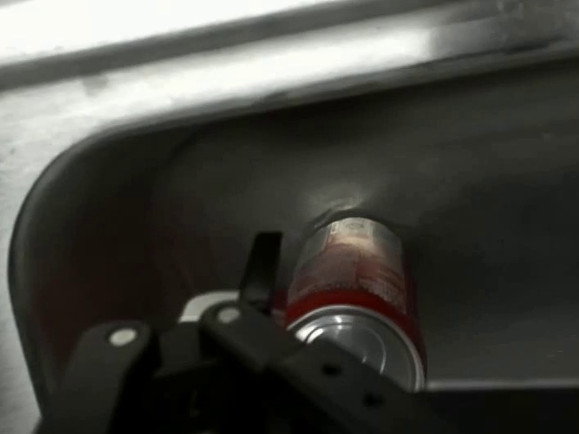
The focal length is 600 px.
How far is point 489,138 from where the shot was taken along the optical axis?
0.900 feet

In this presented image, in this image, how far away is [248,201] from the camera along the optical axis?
29.5 centimetres

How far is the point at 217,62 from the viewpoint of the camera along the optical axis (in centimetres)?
16.1

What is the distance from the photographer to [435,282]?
0.981 ft

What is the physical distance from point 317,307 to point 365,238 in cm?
6.8

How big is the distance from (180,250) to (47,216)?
116 mm

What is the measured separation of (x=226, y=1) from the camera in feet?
0.498

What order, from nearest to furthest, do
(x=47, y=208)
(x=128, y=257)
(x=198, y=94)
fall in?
(x=198, y=94) → (x=47, y=208) → (x=128, y=257)

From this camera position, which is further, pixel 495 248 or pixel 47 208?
pixel 495 248

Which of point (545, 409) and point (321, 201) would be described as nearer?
point (545, 409)

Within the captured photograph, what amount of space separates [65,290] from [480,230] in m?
0.187

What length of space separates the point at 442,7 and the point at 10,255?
144mm

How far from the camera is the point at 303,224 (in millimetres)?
297

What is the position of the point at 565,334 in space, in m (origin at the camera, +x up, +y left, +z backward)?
(-0.060, -0.140, -0.298)

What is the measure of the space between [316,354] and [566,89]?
221 millimetres

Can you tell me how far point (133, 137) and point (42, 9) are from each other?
0.042 meters

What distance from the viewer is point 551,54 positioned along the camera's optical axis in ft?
0.506

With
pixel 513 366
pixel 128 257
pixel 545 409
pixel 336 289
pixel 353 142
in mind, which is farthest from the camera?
pixel 513 366

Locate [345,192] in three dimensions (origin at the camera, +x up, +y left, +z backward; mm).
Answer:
(12, -27, -290)

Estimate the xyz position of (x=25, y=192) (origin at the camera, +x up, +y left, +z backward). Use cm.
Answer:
(0.8, 7.6, -18.0)

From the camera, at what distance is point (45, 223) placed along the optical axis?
0.191 meters

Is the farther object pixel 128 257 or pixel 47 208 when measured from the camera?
pixel 128 257

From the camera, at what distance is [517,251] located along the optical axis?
0.948ft
